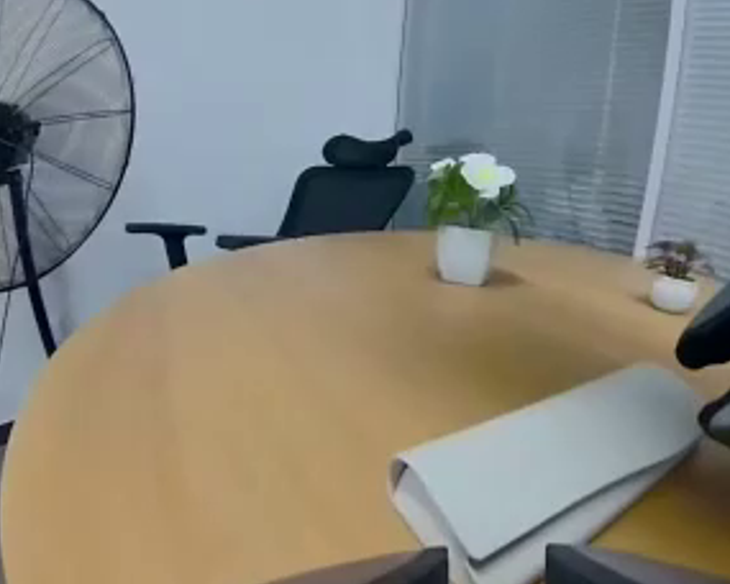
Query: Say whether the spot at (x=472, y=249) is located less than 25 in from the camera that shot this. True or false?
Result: True.
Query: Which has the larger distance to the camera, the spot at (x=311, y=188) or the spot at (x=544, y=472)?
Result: The spot at (x=311, y=188).
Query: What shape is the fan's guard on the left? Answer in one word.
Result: Round
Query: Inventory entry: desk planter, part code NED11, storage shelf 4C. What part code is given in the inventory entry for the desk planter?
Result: NED11
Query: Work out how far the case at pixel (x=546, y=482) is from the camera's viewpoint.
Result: 4.4 in.
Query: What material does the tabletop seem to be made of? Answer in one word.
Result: Wood
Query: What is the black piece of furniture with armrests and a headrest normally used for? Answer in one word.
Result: Sitting
